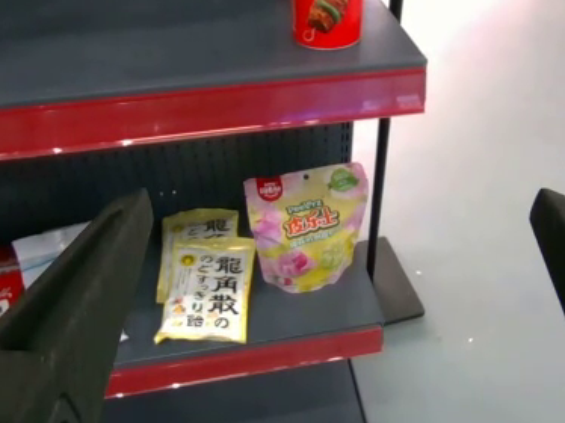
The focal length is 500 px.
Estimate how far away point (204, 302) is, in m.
0.765
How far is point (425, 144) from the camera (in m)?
2.030
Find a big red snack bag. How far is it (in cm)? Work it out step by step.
Pixel: (307, 203)
Edges: (255, 239), (361, 221)
Span in the image = √((361 − 255)² + (239 − 221)²) = 108 px
Physical span ≈ 16.2 cm
Depth = focal length × physical span / span in the image = 500 × 16.2 / 108 = 75.0 cm
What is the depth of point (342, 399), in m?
1.121
